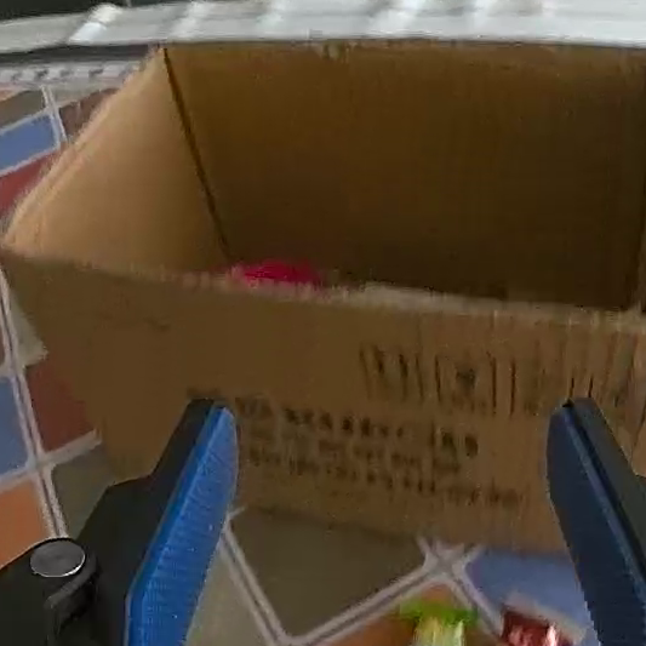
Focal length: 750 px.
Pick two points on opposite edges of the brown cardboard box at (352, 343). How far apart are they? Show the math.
Physical size ≈ 19.7 cm
Opposite edges: (345, 520), (364, 44)
Size in the image = √((364 − 345)² + (520 − 44)²) = 476 px
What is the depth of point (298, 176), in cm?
36.4
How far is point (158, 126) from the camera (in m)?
0.338
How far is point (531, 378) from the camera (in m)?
0.196
